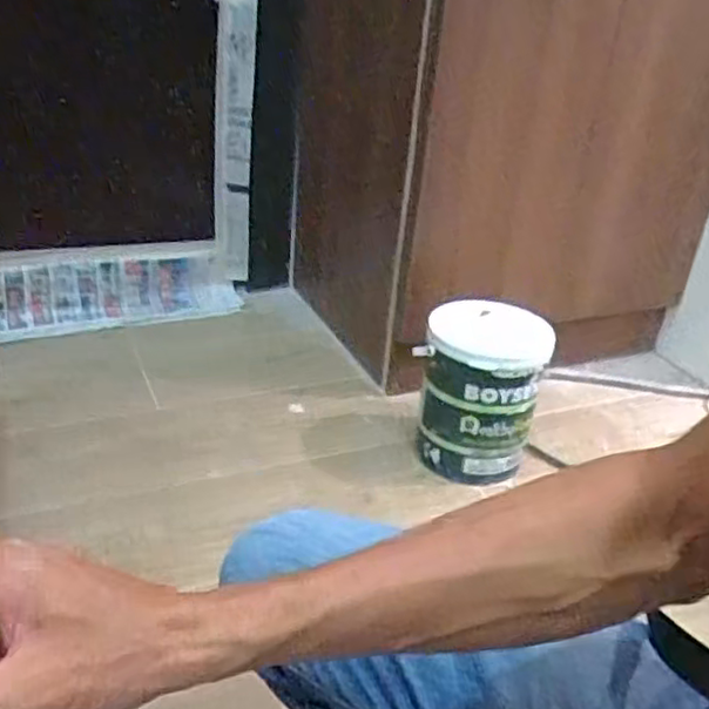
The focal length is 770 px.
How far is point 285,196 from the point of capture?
162.1 centimetres

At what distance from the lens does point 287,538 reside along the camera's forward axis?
1.781ft

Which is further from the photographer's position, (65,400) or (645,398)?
(645,398)

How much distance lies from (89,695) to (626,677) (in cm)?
31.6

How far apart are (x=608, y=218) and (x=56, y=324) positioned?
104.2 centimetres

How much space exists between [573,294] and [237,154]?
0.683 metres

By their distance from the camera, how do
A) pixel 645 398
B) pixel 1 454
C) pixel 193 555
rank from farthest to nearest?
pixel 645 398 > pixel 1 454 > pixel 193 555

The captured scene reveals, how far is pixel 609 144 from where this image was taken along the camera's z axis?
1.382 metres

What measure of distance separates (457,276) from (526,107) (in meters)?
0.291

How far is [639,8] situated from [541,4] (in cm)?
21.6

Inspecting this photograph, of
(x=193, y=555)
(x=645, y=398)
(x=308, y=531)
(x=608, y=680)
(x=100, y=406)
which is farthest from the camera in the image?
(x=645, y=398)

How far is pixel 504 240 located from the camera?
4.523ft

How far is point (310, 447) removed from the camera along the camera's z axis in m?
1.177

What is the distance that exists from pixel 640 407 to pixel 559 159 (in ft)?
1.462

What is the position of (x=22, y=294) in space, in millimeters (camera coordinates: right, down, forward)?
(-633, -116, 1434)

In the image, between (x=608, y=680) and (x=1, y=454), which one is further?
(x=1, y=454)

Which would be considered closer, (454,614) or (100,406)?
(454,614)

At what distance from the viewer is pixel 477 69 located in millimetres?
1149

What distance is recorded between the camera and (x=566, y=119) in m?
1.312

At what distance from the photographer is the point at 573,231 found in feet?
4.683

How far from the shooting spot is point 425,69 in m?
1.106

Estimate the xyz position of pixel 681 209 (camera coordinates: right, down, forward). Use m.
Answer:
(0.594, -0.263, 1.483)

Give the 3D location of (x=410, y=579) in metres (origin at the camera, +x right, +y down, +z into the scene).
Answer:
(0.024, 0.101, 0.345)
